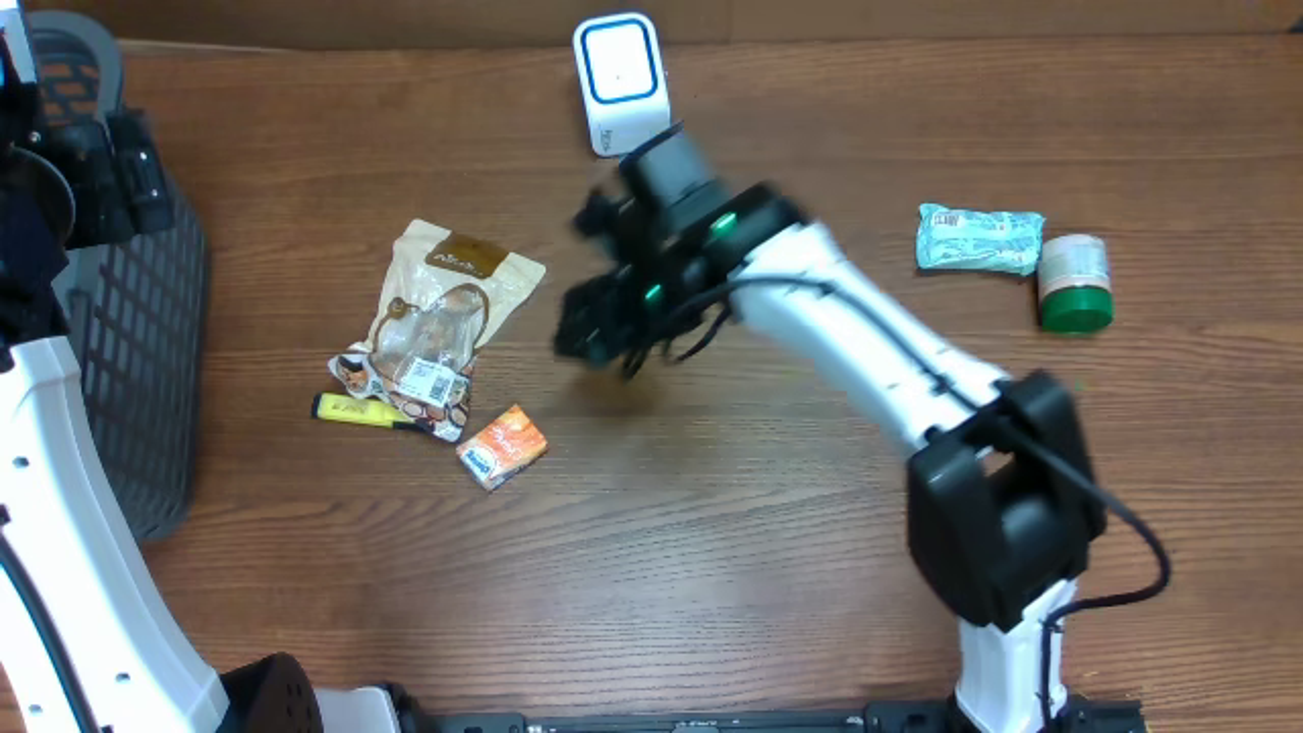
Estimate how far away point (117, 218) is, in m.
0.511
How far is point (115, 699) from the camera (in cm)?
36.0
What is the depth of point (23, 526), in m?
0.346
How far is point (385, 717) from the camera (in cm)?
65.8
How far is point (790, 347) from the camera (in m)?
0.583
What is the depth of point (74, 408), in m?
0.376
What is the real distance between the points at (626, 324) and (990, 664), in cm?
35.9
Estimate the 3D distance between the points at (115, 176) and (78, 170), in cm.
1.7
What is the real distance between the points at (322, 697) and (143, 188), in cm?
32.0
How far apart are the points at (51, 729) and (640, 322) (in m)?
0.483
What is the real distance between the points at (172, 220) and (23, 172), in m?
0.116
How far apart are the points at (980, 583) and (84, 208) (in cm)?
51.9
